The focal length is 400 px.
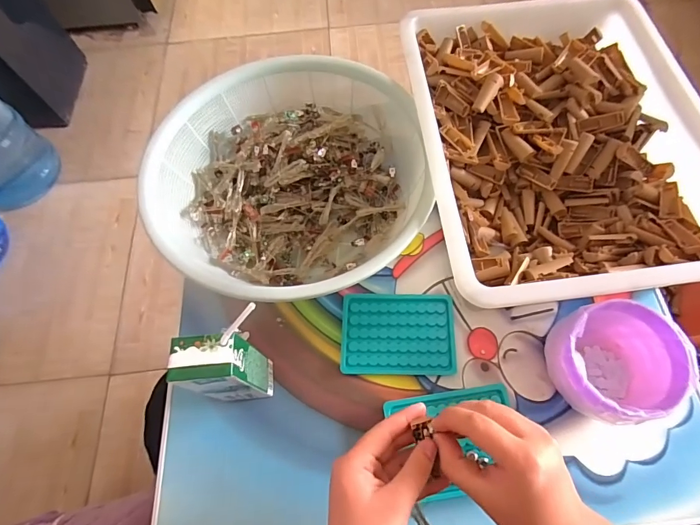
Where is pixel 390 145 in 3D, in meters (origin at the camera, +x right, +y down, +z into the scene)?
(0.057, -0.156, 0.525)

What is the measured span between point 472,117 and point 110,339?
100.3 centimetres

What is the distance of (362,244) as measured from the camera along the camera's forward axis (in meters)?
0.491

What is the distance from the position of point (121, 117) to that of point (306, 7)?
2.583 ft

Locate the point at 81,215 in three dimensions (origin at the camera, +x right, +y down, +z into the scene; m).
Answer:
(-0.790, -0.139, 1.232)

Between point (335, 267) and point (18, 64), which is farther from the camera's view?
point (18, 64)

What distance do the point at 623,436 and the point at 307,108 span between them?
54.9 cm

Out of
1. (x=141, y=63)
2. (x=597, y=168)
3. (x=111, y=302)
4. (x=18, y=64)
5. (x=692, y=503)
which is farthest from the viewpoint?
(x=141, y=63)

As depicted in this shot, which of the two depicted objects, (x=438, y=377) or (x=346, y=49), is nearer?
(x=438, y=377)

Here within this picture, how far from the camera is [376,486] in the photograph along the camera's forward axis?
28.9cm

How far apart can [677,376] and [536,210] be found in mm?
236

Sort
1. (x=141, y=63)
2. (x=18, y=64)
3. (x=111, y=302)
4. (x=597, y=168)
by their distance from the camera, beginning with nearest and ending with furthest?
(x=597, y=168) < (x=111, y=302) < (x=18, y=64) < (x=141, y=63)

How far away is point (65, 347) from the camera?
1120 mm

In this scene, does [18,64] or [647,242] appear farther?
[18,64]

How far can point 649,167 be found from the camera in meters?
0.470

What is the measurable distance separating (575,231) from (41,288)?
1310mm

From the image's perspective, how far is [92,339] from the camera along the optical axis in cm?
103.4

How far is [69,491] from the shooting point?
0.916 m

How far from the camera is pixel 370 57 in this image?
4.540 ft

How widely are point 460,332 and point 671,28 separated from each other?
170.4 centimetres

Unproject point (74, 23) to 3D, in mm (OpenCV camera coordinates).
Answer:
(-959, -841, 1462)

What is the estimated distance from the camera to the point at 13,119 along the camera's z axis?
1.145 m

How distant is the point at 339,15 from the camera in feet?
4.922
